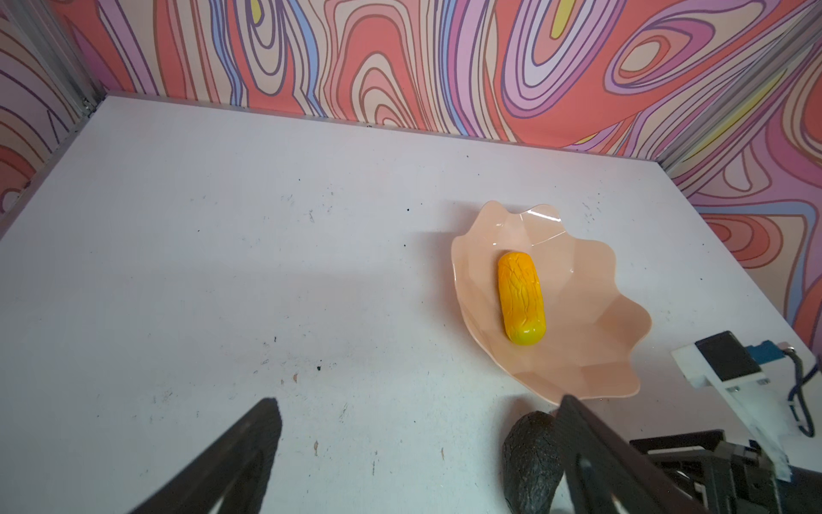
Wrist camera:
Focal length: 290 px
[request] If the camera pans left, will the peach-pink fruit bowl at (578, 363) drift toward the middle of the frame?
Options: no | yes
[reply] no
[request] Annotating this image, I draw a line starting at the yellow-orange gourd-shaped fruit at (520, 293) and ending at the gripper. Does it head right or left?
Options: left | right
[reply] left
